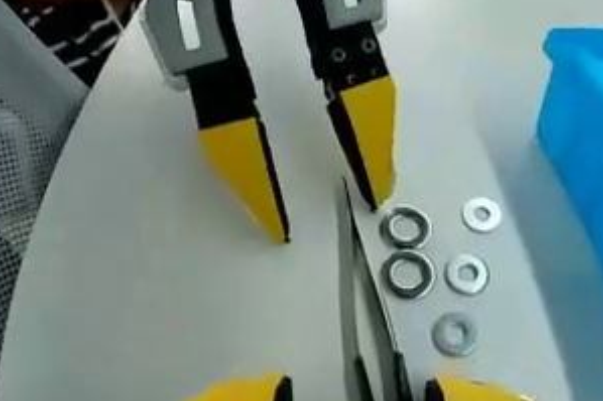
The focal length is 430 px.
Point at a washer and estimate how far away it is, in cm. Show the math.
Location: (414, 260)
Opposite edges: (382, 275), (434, 275)
Apparent size = 434 - 382 = 52 px
Physical size ~ 1.9 cm
Depth = focal length * physical size / apparent size = 430 * 1.9 / 52 = 15.7 cm
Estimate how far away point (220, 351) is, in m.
0.131
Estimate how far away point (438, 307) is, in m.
0.140
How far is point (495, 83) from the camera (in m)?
0.215
